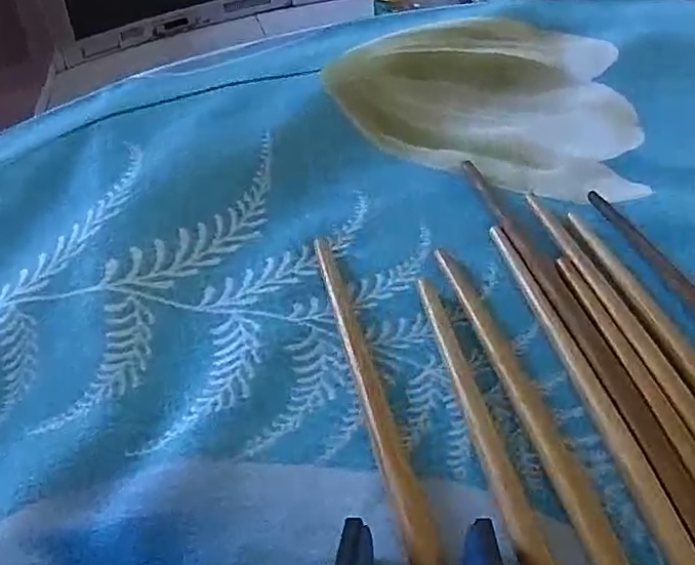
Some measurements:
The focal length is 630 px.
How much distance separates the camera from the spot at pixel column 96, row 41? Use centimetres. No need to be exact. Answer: 214cm
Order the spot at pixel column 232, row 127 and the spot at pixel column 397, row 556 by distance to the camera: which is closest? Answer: The spot at pixel column 397, row 556
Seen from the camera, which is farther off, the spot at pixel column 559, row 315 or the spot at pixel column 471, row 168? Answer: The spot at pixel column 471, row 168
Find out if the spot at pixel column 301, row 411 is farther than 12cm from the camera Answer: Yep
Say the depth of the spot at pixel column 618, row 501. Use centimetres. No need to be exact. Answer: 12cm
